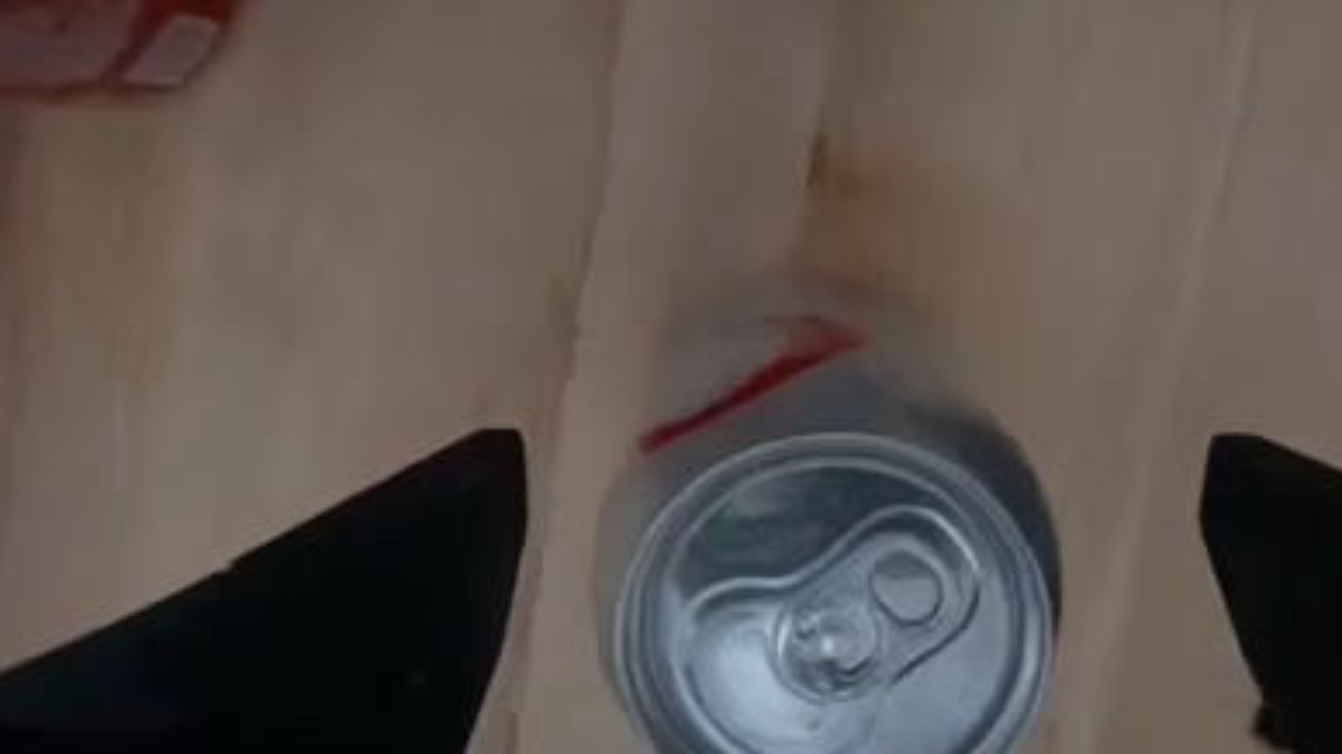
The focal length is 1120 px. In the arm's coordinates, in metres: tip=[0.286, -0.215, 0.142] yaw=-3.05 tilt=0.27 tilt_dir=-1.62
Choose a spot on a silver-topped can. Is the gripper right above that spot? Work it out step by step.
Silver-topped can: pixel (835, 624)
Spot straight below the gripper: (847, 435)
Error right in the image ≈ -0.001 m
Error up in the image ≈ -0.023 m
Image right, in the arm's axes = (cos(yaw), sin(yaw)) = (cos(-3.05), sin(-3.05)) = (-0.996, -0.091)
Image up, in the arm's axes = (-sin(yaw), cos(yaw)) = (0.091, -0.996)
Move = error right · image right + error up · image up = -0.001 · (-0.996, -0.091) + (-0.023) · (0.091, -0.996) = (-0.001, 0.023) m
New position = tip + move = (0.286, -0.215) + (-0.001, 0.023) = (0.285, -0.192) m
Distance to move = √((-0.001)² + 0.023²) = 0.023 m
Lined up (within 0.02 m)? 0.023 ≥ 0.02, so no
